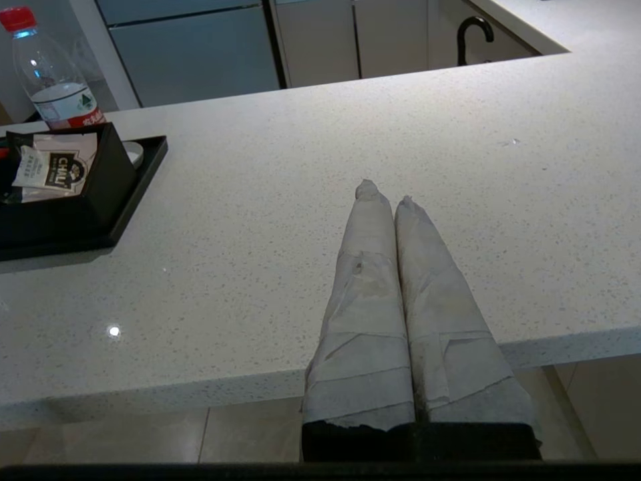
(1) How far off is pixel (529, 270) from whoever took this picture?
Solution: That's 373 mm.
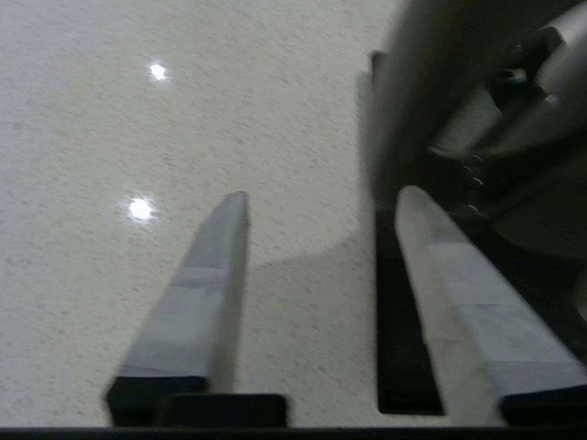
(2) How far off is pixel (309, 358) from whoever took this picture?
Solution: That's 264 mm.
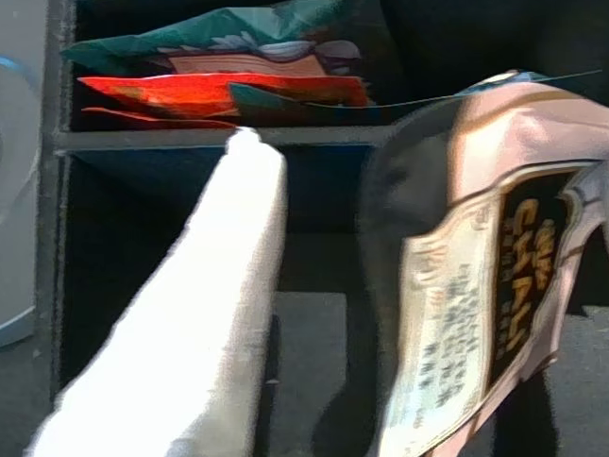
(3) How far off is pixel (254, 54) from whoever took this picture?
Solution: That's 151 mm.
